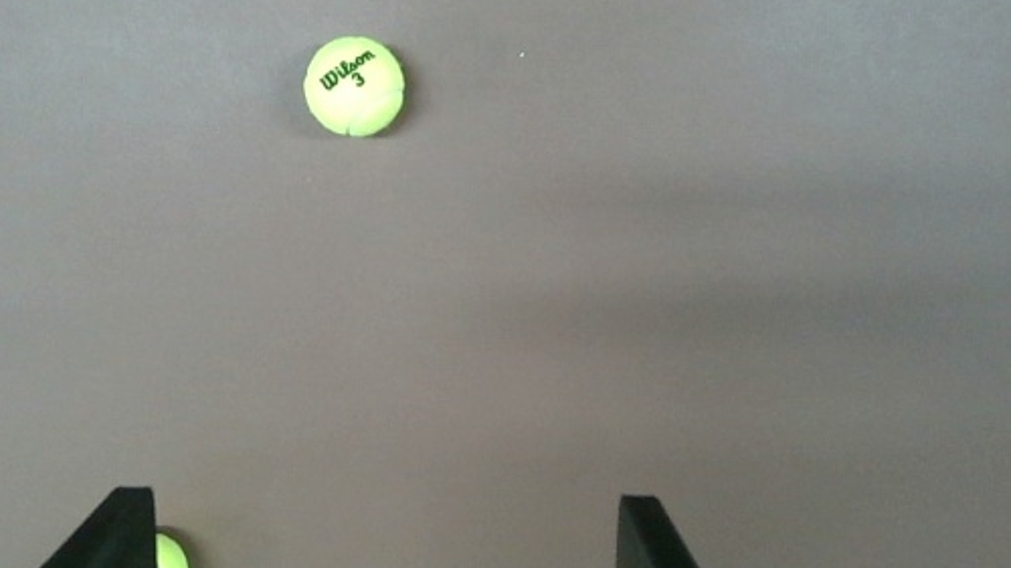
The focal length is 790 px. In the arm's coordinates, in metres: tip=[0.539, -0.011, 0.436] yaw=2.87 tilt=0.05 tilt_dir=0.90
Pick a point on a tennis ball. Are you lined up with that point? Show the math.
Tennis ball: pixel (352, 77)
Spot straight below the gripper: (435, 247)
Offset right in the image ~ -0.050 m
Offset up in the image ~ 0.124 m
Image right, in the arm's axes = (cos(yaw), sin(yaw)) = (cos(2.87), sin(2.87)) = (-0.963, 0.268)
Image up, in the arm's axes = (-sin(yaw), cos(yaw)) = (-0.268, -0.963)
Move = offset right * image right + offset up * image up = -0.050 * (-0.963, 0.268) + 0.124 * (-0.268, -0.963) = (0.015, -0.133) m
Target = tip + move = (0.539, -0.011) + (0.015, -0.133) = (0.554, -0.144) m
Distance to move = sqrt(0.015**2 + (-0.133)**2) = 0.134 m
Lined up (within 0.02 m)? 0.134 >= 0.02, so no
